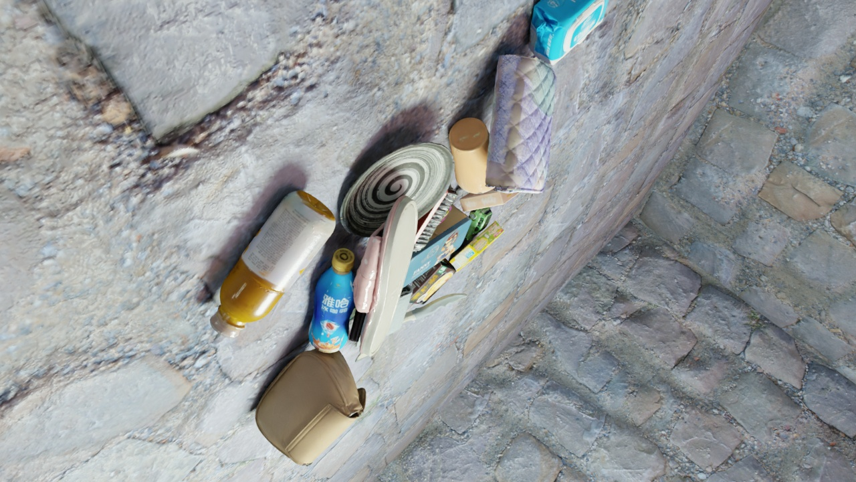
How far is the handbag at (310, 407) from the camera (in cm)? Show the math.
Endpoints: (268, 441), (347, 362)
Actual size ≈ 18.8 cm
Size in the image = √((347 - 268)² + (441 - 362)²) = 112 px
Focal length ≈ 610 px
Distance from the camera = focal length × actual size / size in the image = 610 × 18.8 / 112 = 102.4 cm
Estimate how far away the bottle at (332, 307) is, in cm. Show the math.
Endpoints: (341, 248), (326, 353)
Actual size ≈ 16.1 cm
Size in the image = √((341 - 326)² + (353 - 248)²) = 106 px
Distance from the camera = focal length × actual size / size in the image = 610 × 16.1 / 106 = 92.7 cm
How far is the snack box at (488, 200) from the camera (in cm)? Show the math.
Endpoints: (460, 203), (517, 193)
Actual size ≈ 10.7 cm
Size in the image = √((517 - 460)² + (203 - 193)²) = 58 px
Distance from the camera = focal length × actual size / size in the image = 610 × 10.7 / 58 = 112.5 cm
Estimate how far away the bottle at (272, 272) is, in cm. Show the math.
Endpoints: (319, 201), (219, 333)
Actual size ≈ 19.2 cm
Size in the image = √((319 - 219)² + (333 - 201)²) = 166 px
Distance from the camera = focal length × actual size / size in the image = 610 × 19.2 / 166 = 70.6 cm
